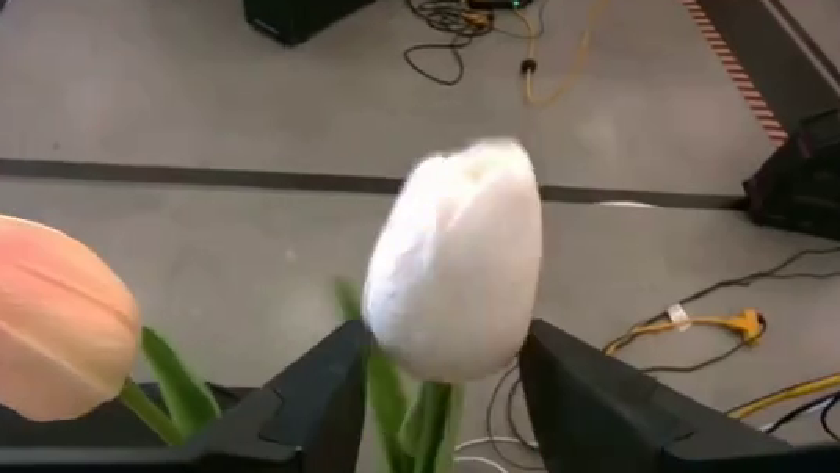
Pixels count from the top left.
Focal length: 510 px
Which horizontal side of the robot's hand does the peach tulip seen at (19, 310) occupy in the photo?
A) left
B) right
-> A) left
Judging by the camera view, is the white tulip seen at (458, 271) farther away than 0.4 in from the gripper's fingertips, straight-line?
A) Yes
B) No
-> A) Yes
In which vertical direction, as seen in the image, should the gripper move to get farther from the peach tulip seen at (19, 310)?
A) down
B) up
-> A) down
